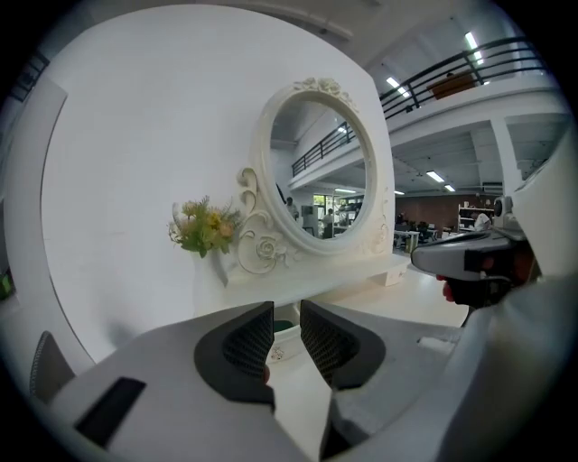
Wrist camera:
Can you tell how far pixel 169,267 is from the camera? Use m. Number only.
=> 0.295
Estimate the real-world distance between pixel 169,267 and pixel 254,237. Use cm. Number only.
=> 25.5
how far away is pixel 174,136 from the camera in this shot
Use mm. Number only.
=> 269
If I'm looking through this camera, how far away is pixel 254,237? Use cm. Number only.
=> 38.3
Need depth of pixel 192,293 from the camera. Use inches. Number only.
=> 12.2
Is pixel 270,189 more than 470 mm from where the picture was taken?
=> no
